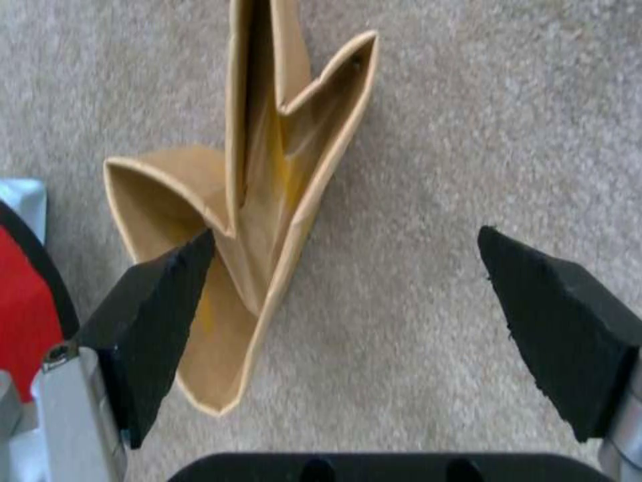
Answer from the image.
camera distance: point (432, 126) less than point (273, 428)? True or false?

True

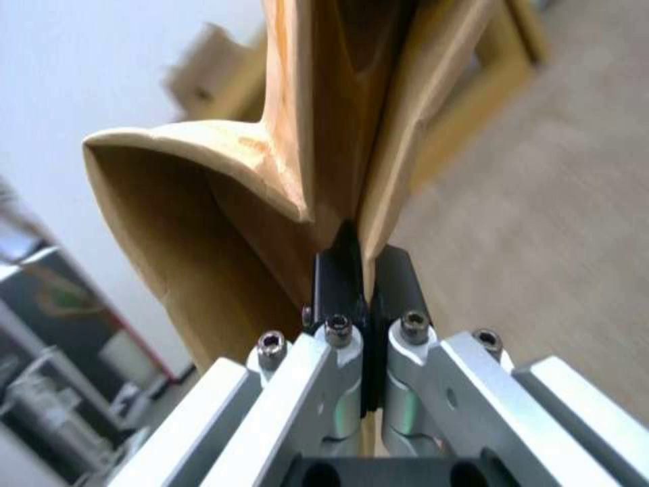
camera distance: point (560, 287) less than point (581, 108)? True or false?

True

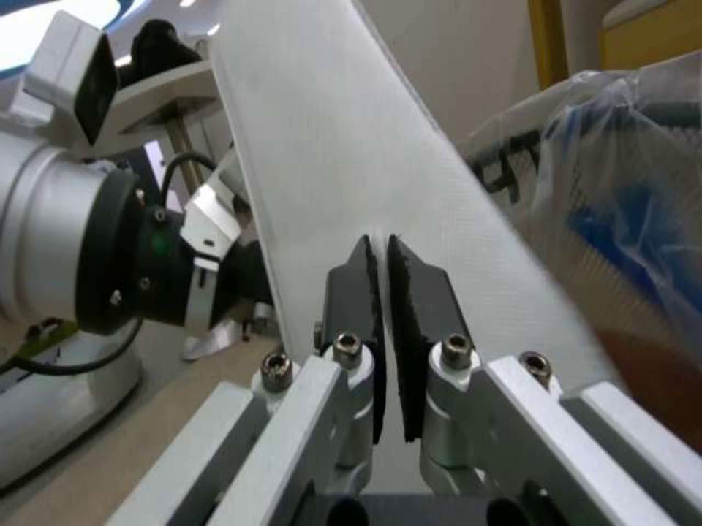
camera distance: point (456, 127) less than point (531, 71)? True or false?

False

